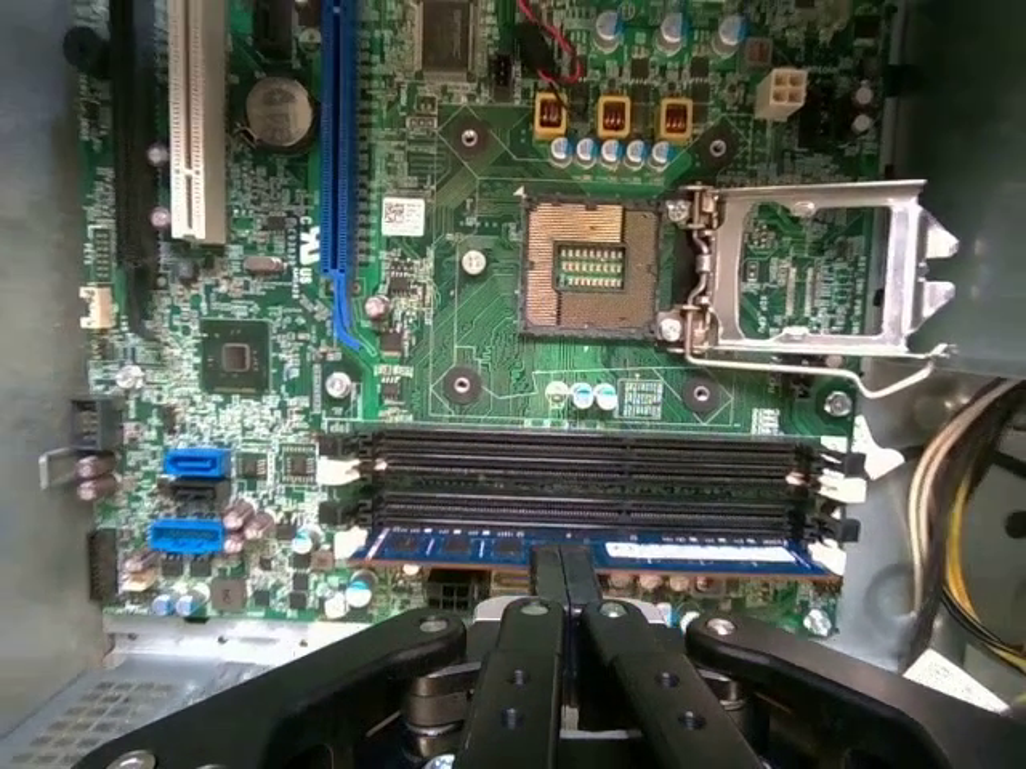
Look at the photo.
Width-wise, the processor socket at <593, 265> comes in at 4 cm.
The camera is separated from the processor socket at <593, 265> by 19 cm.
The ram at <706, 551> sits 19 cm from the camera.
Between the processor socket at <593, 265> and the ram at <706, 551>, the distance is 9 cm.
